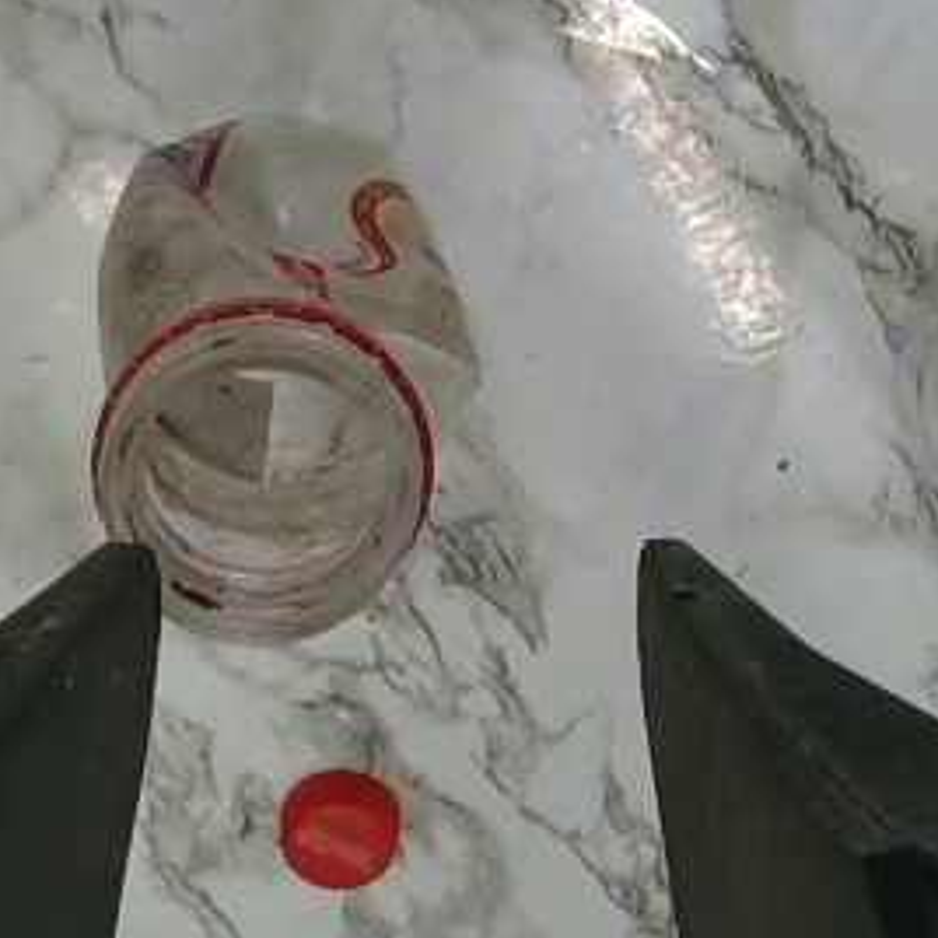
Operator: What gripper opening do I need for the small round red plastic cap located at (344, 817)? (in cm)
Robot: 2.9 centimetres
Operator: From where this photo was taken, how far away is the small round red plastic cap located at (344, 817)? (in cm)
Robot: 33.8 centimetres
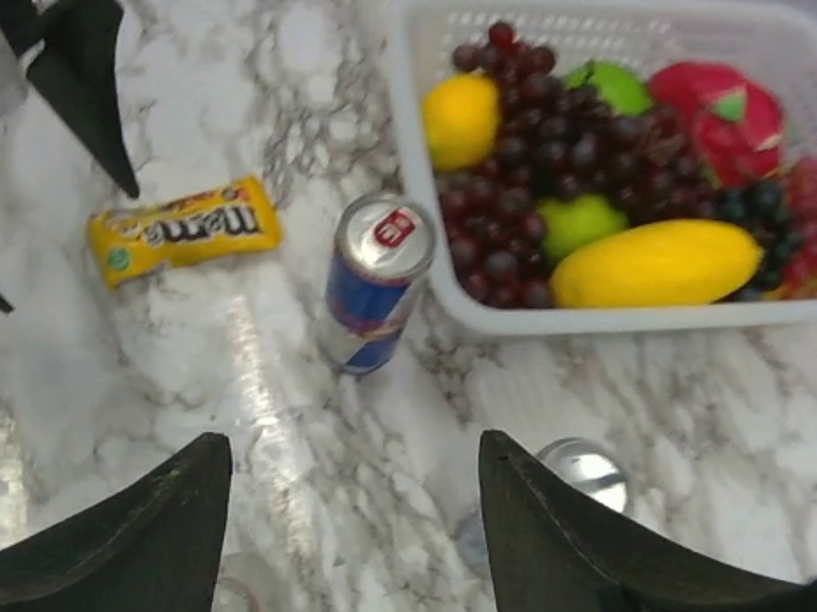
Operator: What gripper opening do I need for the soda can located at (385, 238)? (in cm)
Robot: 4.7 centimetres
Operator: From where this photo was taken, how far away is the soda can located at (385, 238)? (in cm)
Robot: 35.1 centimetres
